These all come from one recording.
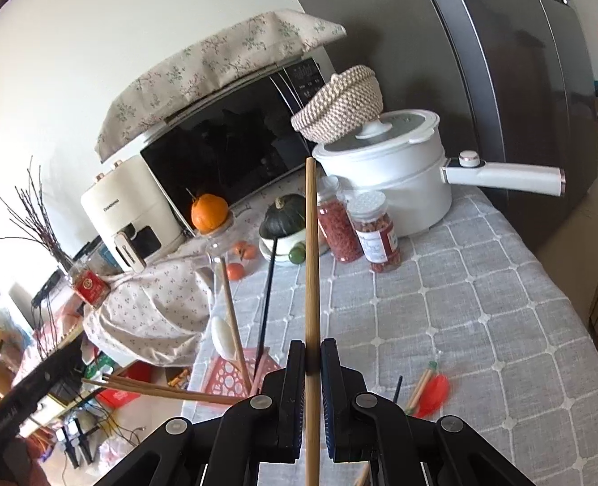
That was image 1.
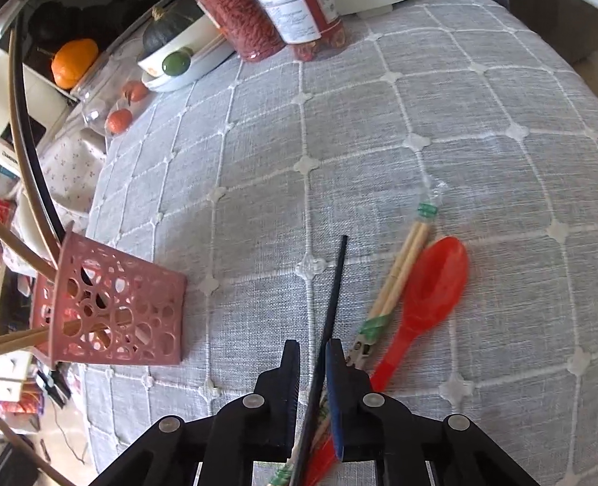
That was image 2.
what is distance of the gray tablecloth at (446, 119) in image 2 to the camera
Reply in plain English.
Close to 14.7 cm.
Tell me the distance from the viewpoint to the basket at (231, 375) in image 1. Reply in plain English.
30.4 cm or so.
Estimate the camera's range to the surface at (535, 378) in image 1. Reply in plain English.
Roughly 18.1 cm.
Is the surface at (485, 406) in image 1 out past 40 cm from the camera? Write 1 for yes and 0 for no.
0
